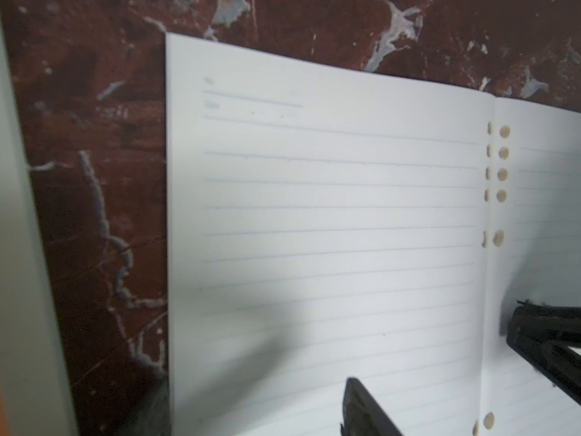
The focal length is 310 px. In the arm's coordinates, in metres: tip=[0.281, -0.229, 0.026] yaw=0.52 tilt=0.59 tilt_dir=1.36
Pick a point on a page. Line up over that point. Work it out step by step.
Page: pixel (564, 161)
Where the gripper would land: (240, 370)
Error right in the image ≈ 0.186 m
Error up in the image ≈ 0.076 m
Image right, in the arm's axes = (cos(yaw), sin(yaw)) = (cos(0.52), sin(0.52)) = (0.868, 0.497)
Image up, in the arm's axes = (-sin(yaw), cos(yaw)) = (-0.497, 0.868)
Move = error right * image right + error up * image up = 0.186 * (0.868, 0.497) + 0.076 * (-0.497, 0.868) = (0.124, 0.158) m
New position = tip + move = (0.281, -0.229) + (0.124, 0.158) = (0.405, -0.071) m
Length of the move = sqrt(0.124^2 + 0.158^2) = 0.201 m
Lined up already (within 0.02 m)? 0.201 >= 0.02, so no
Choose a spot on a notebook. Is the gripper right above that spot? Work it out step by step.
Notebook: pixel (379, 206)
Where the gripper would land: (240, 370)
Error right in the image ≈ 0.057 m
Error up in the image ≈ 0.054 m
Image right, in the arm's axes = (cos(yaw), sin(yaw)) = (cos(0.52), sin(0.52)) = (0.868, 0.497)
Image up, in the arm's axes = (-sin(yaw), cos(yaw)) = (-0.497, 0.868)
Move = error right * image right + error up * image up = 0.057 * (0.868, 0.497) + 0.054 * (-0.497, 0.868) = (0.023, 0.075) m
New position = tip + move = (0.281, -0.229) + (0.023, 0.075) = (0.304, -0.154) m
Length of the move = sqrt(0.023^2 + 0.075^2) = 0.078 m
Lined up (within 0.02 m)? 0.078 >= 0.02, so no
